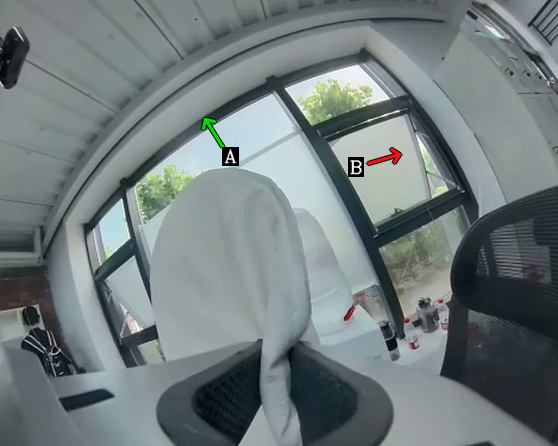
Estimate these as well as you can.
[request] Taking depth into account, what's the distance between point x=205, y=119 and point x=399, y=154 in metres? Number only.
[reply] 1.63
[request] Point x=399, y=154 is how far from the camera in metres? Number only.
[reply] 1.24
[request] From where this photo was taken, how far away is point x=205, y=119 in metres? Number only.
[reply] 1.48
